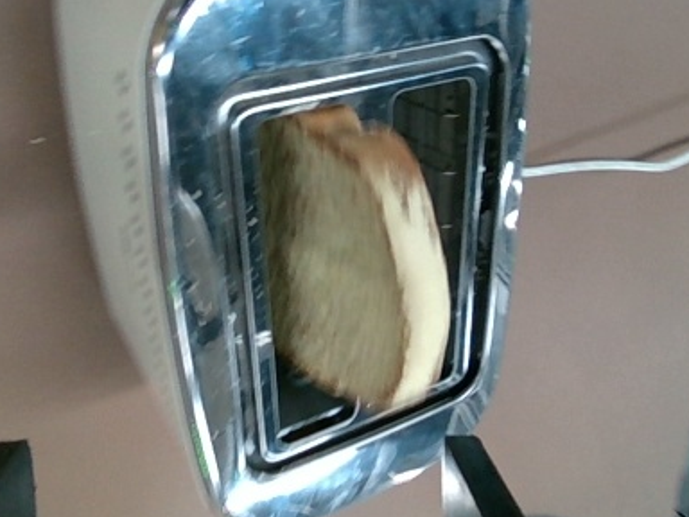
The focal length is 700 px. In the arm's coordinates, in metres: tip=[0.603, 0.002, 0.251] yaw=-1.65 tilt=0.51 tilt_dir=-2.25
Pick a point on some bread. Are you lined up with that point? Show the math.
Bread: pixel (350, 257)
Spot straight below the gripper: (141, 280)
Error right in the image ≈ 0.058 m
Error up in the image ≈ 0.015 m
Image right, in the arm's axes = (cos(yaw), sin(yaw)) = (cos(-1.65), sin(-1.65)) = (-0.079, -0.997)
Image up, in the arm's axes = (-sin(yaw), cos(yaw)) = (0.997, -0.079)
Move = error right × image right + error up × image up = 0.058 × (-0.079, -0.997) + 0.015 × (0.997, -0.079) = (0.010, -0.059) m
Goal = tip + move = (0.603, 0.002) + (0.010, -0.059) = (0.613, -0.057) m
Distance to move = √(0.010² + (-0.059)²) = 0.060 m
Lined up (within 0.02 m)? 0.060 ≥ 0.02, so no
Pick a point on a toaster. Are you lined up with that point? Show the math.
Toaster: pixel (117, 122)
Spot straight below the gripper: (141, 280)
Error right in the image ≈ 0.001 m
Error up in the image ≈ 0.051 m
Image right, in the arm's axes = (cos(yaw), sin(yaw)) = (cos(-1.65), sin(-1.65)) = (-0.079, -0.997)
Image up, in the arm's axes = (-sin(yaw), cos(yaw)) = (0.997, -0.079)
Move = error right × image right + error up × image up = 0.001 × (-0.079, -0.997) + 0.051 × (0.997, -0.079) = (0.051, -0.005) m
Goal = tip + move = (0.603, 0.002) + (0.051, -0.005) = (0.654, -0.003) m
Distance to move = √(0.051² + (-0.005)²) = 0.051 m
Lined up (within 0.02 m)? 0.051 ≥ 0.02, so no
